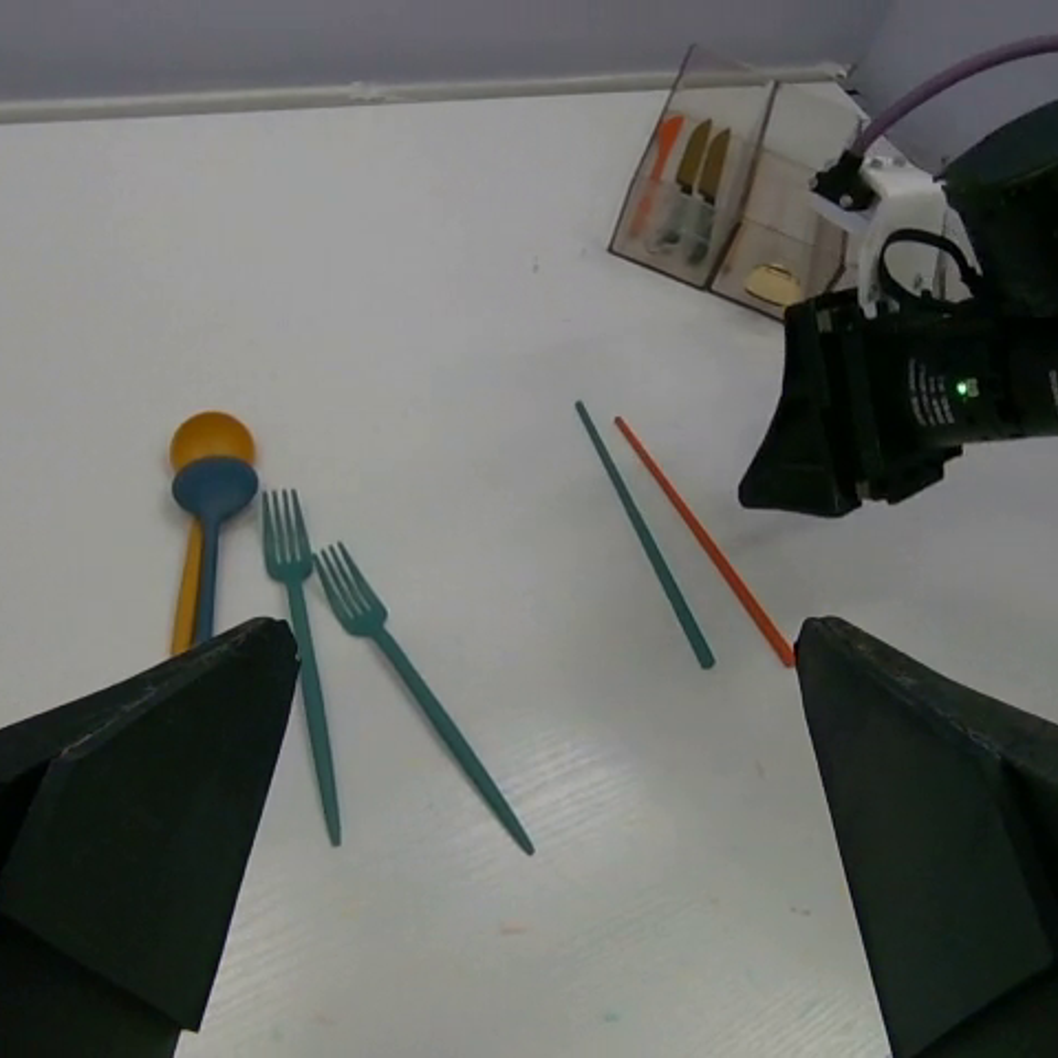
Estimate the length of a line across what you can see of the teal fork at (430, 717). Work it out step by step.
Real size ≈ 16.8 cm
Opposite edges: (321, 554), (507, 832)
Apparent size = √((507 - 321)² + (832 - 554)²) = 334 px
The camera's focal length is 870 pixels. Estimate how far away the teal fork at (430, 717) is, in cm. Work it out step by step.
Depth = focal length × real size / apparent size = 870 × 16.8 / 334 = 43.8 cm
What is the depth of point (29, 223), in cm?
51.1
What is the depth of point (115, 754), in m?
0.094
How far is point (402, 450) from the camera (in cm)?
49.2
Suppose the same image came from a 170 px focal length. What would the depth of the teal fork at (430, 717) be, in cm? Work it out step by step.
Depth = focal length × real size / apparent size = 170 × 16.8 / 334 = 8.6 cm
